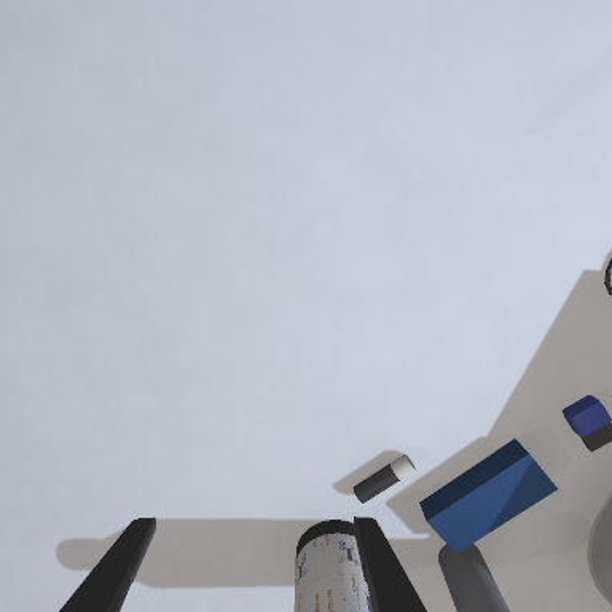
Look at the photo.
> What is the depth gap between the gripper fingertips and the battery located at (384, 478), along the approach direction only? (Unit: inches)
Still 6.8in.
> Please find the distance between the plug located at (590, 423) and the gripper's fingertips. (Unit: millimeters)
289mm away.
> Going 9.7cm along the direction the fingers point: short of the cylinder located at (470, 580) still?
Yes
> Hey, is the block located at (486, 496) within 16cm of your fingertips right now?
No
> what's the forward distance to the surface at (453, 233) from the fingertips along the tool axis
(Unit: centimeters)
17.6cm along the approach axis.
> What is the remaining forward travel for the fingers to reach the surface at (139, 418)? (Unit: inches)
The surface at (139, 418): 7.5in.
